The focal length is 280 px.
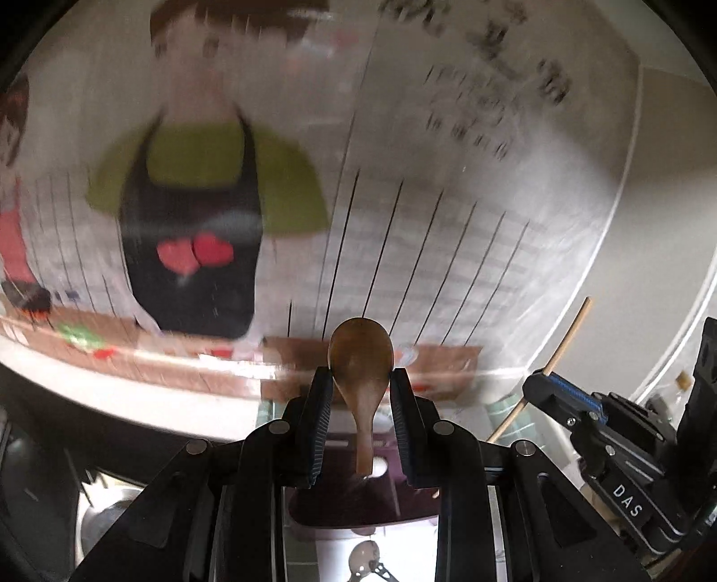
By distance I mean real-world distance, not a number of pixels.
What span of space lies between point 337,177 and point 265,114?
0.083 metres

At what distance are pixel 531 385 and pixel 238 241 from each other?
0.848ft

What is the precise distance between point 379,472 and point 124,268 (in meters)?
0.340

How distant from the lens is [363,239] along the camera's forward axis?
25.5cm

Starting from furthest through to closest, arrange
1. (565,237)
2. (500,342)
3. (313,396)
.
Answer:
(500,342)
(565,237)
(313,396)

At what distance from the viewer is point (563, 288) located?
342 millimetres

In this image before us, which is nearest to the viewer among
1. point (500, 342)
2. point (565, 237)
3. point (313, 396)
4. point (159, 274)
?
point (313, 396)

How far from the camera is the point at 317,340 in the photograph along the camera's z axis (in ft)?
1.048

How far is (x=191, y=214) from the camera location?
0.209 meters

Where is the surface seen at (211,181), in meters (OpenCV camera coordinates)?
(-0.128, -0.105, 0.196)

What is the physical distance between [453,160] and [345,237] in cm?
12.5

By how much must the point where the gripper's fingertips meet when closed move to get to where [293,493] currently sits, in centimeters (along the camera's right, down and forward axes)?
(-5.5, 12.3, 5.3)

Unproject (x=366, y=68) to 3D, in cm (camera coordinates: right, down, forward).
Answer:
(0.5, -18.7, 16.1)

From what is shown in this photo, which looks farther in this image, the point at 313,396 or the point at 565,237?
the point at 565,237

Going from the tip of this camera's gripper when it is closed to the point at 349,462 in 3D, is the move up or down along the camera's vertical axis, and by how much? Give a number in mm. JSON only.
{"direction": "down", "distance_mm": 111}

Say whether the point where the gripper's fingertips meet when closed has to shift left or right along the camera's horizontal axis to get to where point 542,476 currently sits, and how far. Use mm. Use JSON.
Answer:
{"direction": "right", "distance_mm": 48}

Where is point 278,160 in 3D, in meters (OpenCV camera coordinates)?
(-0.067, -0.117, 0.198)

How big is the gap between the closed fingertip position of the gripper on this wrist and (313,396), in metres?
0.038

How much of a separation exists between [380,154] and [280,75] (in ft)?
0.362

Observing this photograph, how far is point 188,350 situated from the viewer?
0.984 ft

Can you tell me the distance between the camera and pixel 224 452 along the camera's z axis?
6.7cm

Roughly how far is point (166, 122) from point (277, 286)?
19.9 cm

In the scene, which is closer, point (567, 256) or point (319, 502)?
point (319, 502)

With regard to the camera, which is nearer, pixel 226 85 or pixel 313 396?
pixel 313 396

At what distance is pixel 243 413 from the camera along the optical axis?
12.85 inches

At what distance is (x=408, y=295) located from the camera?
0.303 meters

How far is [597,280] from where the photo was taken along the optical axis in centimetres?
31.0
